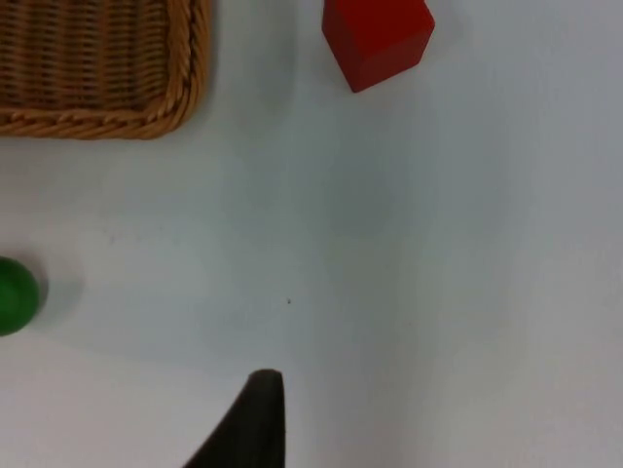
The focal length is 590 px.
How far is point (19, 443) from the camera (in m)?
0.33
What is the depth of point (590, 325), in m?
0.35
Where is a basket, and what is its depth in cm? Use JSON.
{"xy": [107, 67], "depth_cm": 36.2}
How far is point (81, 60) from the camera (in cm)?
36.2
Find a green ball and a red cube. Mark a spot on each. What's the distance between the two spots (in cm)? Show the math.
Green ball: pixel (17, 294), depth ≈ 31.6 cm
Red cube: pixel (377, 38), depth ≈ 33.6 cm
Gap across the image ≈ 23.9 cm
Depth gap = 33.6 − 31.6 = 2.0 cm
Total distance = √(gap across the image² + depth gap²) = √(23.9² + 2.0²) = 24.0 cm
